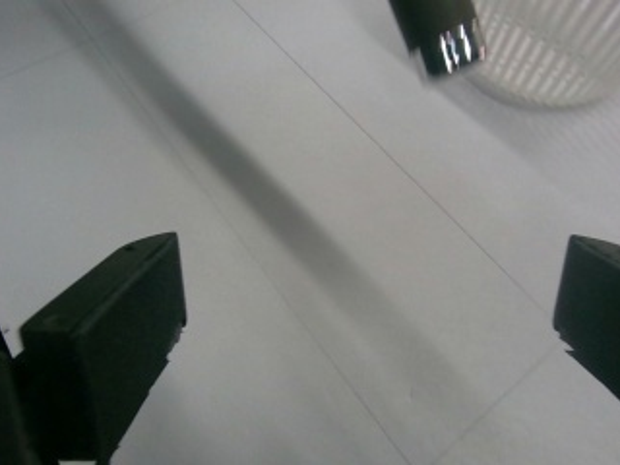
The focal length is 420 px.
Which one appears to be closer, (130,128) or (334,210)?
(334,210)

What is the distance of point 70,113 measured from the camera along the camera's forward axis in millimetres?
245

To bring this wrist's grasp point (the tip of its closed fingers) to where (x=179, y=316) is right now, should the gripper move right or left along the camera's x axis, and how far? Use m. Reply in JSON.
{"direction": "left", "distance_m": 0.043}

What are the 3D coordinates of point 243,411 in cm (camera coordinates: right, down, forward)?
(-2.8, 7.4, 17.6)

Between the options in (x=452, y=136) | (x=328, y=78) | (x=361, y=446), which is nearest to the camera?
(x=361, y=446)

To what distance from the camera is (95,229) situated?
0.21 metres

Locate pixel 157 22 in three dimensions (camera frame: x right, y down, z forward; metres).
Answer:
(-0.099, -0.137, 0.277)

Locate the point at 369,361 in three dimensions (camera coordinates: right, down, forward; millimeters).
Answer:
(26, 56, 184)

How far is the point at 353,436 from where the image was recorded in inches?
6.73

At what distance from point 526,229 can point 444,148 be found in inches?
2.43

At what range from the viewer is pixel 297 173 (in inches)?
8.88

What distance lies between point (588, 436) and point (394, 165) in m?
0.15

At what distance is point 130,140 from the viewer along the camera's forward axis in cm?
23.6

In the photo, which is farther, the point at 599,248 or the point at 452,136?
the point at 452,136

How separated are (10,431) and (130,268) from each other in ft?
0.11

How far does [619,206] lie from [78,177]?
11.25 inches

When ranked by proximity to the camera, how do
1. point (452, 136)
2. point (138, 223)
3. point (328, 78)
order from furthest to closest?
point (328, 78), point (452, 136), point (138, 223)

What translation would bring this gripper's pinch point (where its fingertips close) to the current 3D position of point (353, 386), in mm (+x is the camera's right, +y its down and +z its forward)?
(4, 59, 67)

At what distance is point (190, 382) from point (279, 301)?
0.05 metres

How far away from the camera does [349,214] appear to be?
21.5 cm

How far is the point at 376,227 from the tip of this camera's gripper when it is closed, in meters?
0.10

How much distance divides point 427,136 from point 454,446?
157 mm

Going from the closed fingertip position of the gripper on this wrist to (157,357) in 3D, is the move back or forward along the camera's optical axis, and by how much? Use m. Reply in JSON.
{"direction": "back", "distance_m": 0.027}

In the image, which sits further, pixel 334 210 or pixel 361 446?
pixel 334 210

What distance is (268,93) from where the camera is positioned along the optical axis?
0.820 ft

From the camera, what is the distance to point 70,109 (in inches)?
9.69

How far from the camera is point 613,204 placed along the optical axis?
0.702ft
